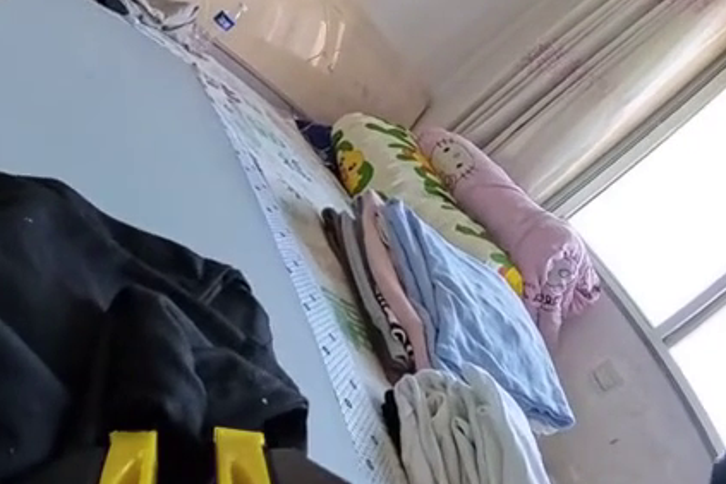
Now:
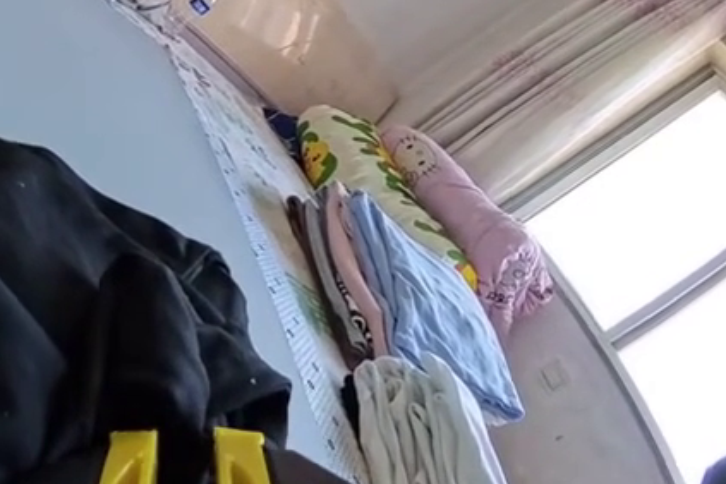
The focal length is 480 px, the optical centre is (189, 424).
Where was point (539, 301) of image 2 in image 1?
[587, 300]
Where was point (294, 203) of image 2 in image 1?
[330, 215]
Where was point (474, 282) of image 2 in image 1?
[519, 285]
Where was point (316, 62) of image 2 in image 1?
[346, 70]
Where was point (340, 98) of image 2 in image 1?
[373, 105]
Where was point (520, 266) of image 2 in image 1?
[566, 265]
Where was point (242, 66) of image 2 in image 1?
[273, 79]
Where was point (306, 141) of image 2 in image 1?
[341, 151]
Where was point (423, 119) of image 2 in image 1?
[457, 120]
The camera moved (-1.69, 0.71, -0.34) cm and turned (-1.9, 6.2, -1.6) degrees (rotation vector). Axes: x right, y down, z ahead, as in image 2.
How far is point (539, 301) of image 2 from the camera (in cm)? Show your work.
In image 1: (587, 300)
Lens distortion: too large to triangulate
Depth by eye ~ 157.5 cm
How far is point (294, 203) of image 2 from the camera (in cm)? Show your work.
In image 1: (330, 215)
Lens distortion: too large to triangulate
Depth by eye ~ 92.1 cm
